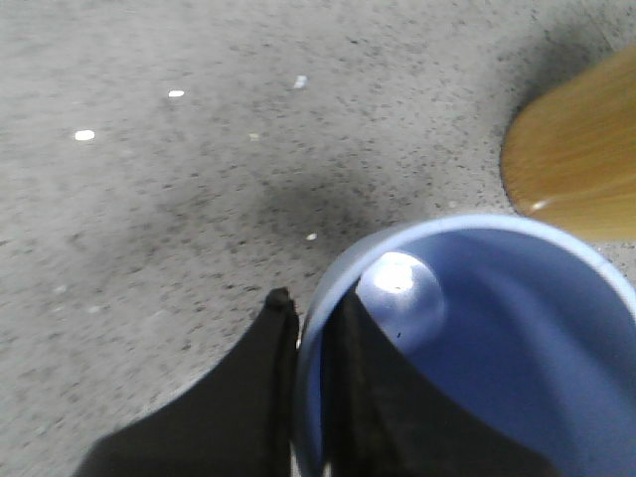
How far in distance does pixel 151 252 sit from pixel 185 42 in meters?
0.105

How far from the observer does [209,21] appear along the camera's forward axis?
0.244 m

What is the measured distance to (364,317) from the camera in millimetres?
100

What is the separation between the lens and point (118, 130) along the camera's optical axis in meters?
0.235

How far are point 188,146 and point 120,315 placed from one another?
0.086m

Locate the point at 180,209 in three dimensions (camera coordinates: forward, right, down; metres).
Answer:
(0.235, -0.067, -0.003)

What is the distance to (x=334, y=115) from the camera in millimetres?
245

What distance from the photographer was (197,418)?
0.062m

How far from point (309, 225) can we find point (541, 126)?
0.113 meters

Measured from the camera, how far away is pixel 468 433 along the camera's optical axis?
62 millimetres

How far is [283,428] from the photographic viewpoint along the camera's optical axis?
0.081m

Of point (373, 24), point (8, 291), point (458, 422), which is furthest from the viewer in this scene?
point (373, 24)

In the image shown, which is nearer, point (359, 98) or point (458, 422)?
point (458, 422)

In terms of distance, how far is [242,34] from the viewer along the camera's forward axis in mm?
245

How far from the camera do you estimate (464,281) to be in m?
0.170

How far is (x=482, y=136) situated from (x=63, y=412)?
0.241 meters

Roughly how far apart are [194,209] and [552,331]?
16.4cm

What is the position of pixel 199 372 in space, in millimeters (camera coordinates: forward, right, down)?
(230, -56, 73)

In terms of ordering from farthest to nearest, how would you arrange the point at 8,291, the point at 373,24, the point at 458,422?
1. the point at 373,24
2. the point at 8,291
3. the point at 458,422

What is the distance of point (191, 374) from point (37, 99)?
14.9 centimetres

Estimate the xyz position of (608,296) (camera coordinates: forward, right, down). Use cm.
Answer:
(11.1, 6.6, 1.8)

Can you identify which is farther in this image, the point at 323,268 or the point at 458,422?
the point at 323,268

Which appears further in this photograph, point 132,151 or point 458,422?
point 132,151
